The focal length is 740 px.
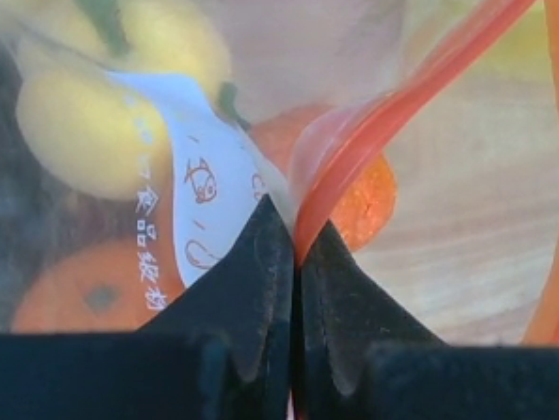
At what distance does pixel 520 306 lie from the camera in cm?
45.3

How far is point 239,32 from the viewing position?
0.36 m

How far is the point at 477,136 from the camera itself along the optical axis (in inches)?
16.89

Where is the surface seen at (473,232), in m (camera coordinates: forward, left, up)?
(0.434, -0.114, -0.013)

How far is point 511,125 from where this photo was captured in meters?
0.44

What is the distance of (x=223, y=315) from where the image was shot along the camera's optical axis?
90 millimetres

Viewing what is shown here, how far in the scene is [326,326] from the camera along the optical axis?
8.7 centimetres

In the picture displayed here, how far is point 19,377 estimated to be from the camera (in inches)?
1.37

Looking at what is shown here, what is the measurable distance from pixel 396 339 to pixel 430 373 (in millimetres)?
50

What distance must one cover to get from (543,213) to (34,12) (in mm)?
316

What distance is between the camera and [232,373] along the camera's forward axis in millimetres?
43

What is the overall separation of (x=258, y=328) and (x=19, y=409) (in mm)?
53

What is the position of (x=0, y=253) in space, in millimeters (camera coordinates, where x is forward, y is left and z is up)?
(311, 115, -17)

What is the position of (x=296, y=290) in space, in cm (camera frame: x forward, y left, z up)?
(10.4, -0.2, -1.1)

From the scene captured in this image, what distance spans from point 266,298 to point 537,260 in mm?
395

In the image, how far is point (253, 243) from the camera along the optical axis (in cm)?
11.8
